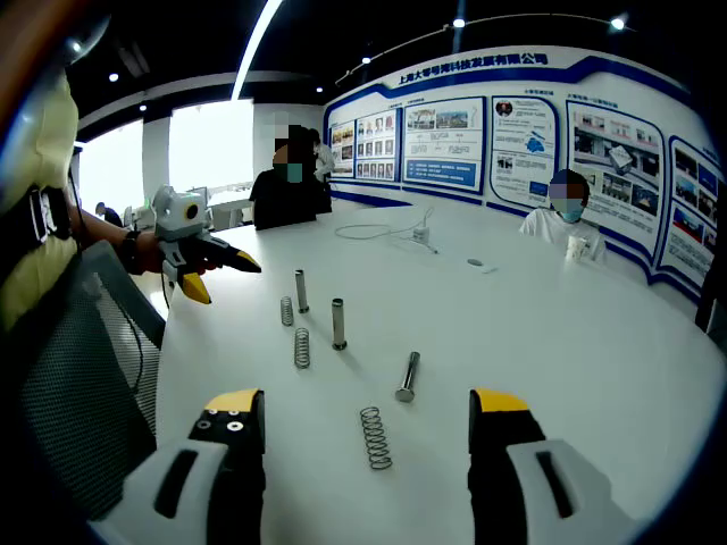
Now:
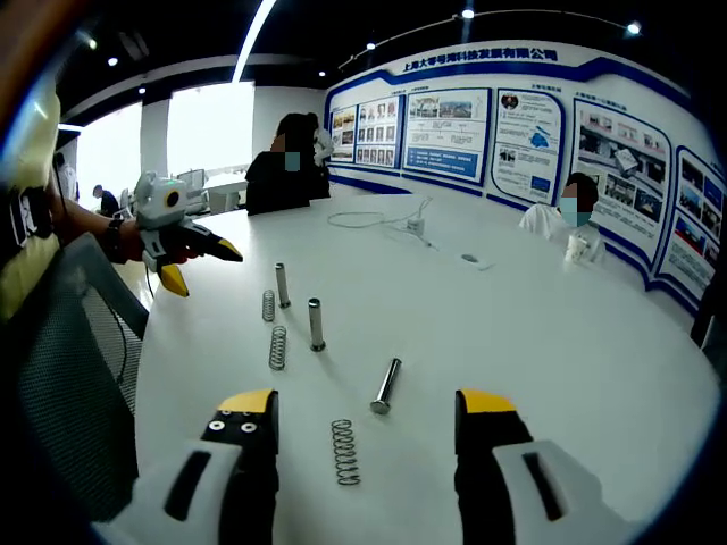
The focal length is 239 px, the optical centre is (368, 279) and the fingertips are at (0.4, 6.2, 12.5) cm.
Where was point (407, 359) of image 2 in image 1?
[423, 354]
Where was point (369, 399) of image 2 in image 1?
[393, 388]
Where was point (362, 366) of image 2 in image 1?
[383, 361]
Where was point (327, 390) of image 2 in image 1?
[351, 383]
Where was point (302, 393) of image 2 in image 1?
[327, 388]
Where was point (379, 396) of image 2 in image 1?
[403, 385]
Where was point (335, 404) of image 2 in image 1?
[359, 396]
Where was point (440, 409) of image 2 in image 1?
[455, 405]
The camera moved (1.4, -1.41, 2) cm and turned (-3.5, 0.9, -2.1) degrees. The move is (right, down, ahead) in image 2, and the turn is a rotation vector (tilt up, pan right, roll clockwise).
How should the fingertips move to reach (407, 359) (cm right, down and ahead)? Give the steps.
Same point in image 1: (423, 354)
Lens distortion: small
With the camera's turn undone = (423, 354) rotated by (3.5, -0.9, 2.1) degrees = (416, 340)
Disparity in y = 340 - 359 = -19 px
Pixels from centre = 340 - 279 = 61 px
Depth = (focal length × move down - pixels from centre × move ahead) / disparity = (239 × (-1.41) - 61 × 2) / (-19) = (-336.99 - 122) / (-19) = -458.99 / (-19) = 24.2 cm
Right of the camera ≈ 4.2 cm
Down from the camera ≈ 8.5 cm
From the fingertips = (right, down, depth) - fingertips = (4.2, 8.5, 24.2) - (0.4, 6.2, 12.5) = (3.8, 2.3, 11.7) cm
Between the fingers? no
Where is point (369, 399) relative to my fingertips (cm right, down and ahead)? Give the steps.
Same point in image 1: (393, 388)
Lens distortion: small
With the camera's turn undone = (393, 388) rotated by (3.5, -0.9, 2.1) degrees = (385, 371)
Disparity in y = 371 - 399 = -28 px
Pixels from centre = 371 - 279 = 92 px
Depth = (focal length × move down - pixels from centre × move ahead) / disparity = (239 × (-1.41) - 92 × 2) / (-28) = (-336.99 - 184) / (-28) = -520.99 / (-28) = 18.6 cm
Right of the camera ≈ 0.1 cm
Down from the camera ≈ 10.2 cm
From the fingertips = (right, down, depth) - fingertips = (0.1, 10.2, 18.6) - (0.4, 6.2, 12.5) = (-0.3, 4.0, 6.1) cm
Between the fingers? no
